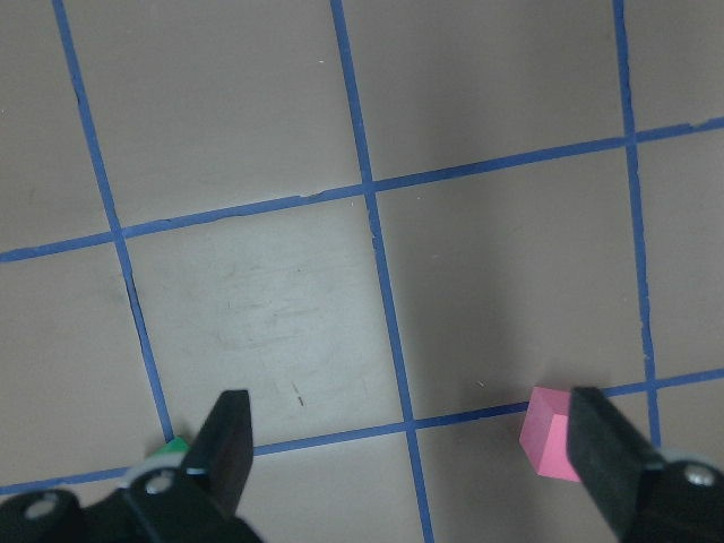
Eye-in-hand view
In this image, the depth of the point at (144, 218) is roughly 48 cm.
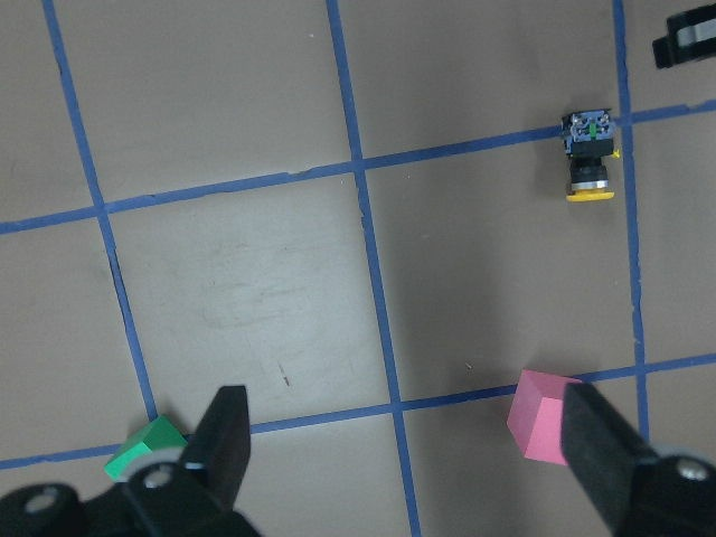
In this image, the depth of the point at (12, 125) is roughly 45 cm.
